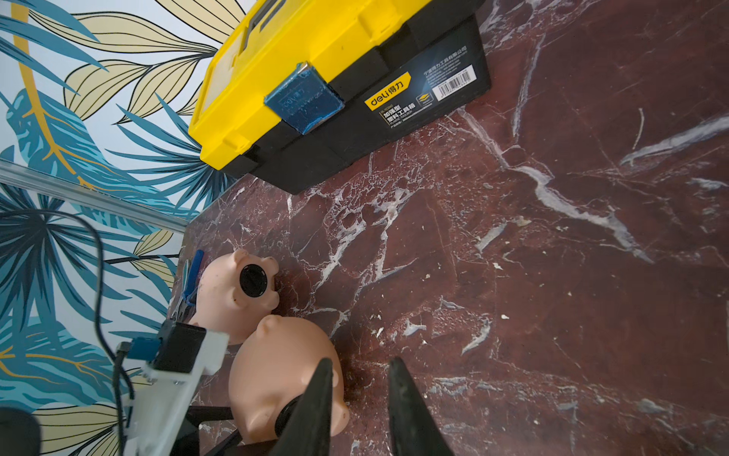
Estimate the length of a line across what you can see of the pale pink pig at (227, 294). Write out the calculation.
Real size ≈ 10.6 cm
Opposite edges: (198, 287), (276, 307)
Size in pixels = √((276 - 198)² + (307 - 287)²) = 81 px
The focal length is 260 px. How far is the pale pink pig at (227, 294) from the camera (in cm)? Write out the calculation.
Depth = focal length · real size / size in pixels = 260 · 10.6 / 81 = 34.0 cm
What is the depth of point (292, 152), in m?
0.348
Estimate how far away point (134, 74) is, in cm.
44.7
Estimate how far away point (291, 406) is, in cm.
20.8
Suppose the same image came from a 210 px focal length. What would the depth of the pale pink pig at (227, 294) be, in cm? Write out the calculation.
Depth = focal length · real size / size in pixels = 210 · 10.6 / 81 = 27.5 cm
